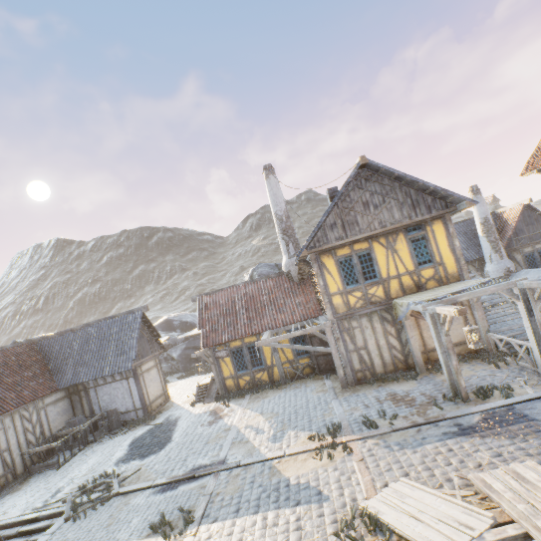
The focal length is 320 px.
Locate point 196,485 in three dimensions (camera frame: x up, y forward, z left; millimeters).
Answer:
(-6264, 8890, 2152)

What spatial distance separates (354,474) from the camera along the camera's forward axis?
7.57 meters

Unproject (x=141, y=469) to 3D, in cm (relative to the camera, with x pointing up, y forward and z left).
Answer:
(-708, 1077, 457)

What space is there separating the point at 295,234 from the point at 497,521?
15.3m

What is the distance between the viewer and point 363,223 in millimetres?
13551

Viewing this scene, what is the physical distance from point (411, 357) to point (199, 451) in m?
9.18

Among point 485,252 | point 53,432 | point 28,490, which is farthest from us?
point 485,252

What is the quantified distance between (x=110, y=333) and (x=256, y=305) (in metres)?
8.69

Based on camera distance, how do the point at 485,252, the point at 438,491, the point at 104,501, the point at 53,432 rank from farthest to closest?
the point at 485,252 > the point at 53,432 > the point at 104,501 > the point at 438,491

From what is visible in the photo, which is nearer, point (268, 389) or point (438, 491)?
point (438, 491)

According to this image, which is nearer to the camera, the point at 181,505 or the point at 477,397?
the point at 181,505

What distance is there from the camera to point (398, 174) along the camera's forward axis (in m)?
13.0

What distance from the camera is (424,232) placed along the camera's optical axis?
13.6m

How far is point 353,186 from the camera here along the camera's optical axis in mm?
13622

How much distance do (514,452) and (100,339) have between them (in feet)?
61.1

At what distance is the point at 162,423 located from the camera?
50.0 feet

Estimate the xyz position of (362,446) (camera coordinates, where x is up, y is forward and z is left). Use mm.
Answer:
(-4864, 8687, -2501)

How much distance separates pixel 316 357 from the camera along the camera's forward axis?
16.3 meters

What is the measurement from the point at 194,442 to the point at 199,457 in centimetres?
148

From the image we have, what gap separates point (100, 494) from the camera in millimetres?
9415

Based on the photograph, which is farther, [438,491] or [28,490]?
[28,490]

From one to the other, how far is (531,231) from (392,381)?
60.1 feet

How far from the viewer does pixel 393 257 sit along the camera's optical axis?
44.6 ft
